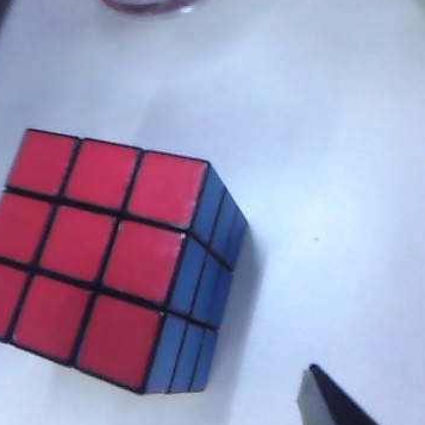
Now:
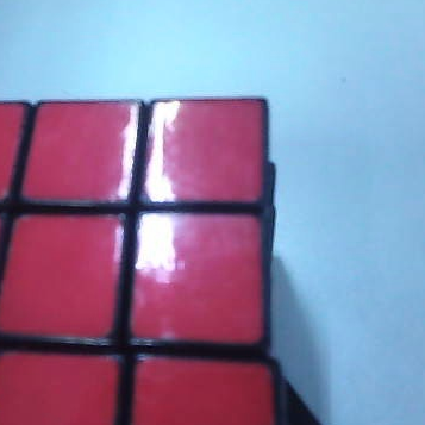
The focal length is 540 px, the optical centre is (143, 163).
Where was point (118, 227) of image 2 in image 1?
moved
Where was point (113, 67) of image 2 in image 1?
hidden
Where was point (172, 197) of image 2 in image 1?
moved
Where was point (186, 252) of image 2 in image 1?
moved
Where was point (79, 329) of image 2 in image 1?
moved
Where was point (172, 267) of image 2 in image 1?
moved
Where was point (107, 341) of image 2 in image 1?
moved
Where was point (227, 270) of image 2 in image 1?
moved
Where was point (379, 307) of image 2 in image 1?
out of view
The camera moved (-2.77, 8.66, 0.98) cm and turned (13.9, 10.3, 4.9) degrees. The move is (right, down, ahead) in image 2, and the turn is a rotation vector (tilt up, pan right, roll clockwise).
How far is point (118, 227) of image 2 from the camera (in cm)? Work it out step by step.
In image 1: it moved, so can't triangulate
Depth ≈ 8.1 cm
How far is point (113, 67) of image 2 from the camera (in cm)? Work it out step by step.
In image 1: hidden, so can't triangulate
Depth ≈ 18.3 cm
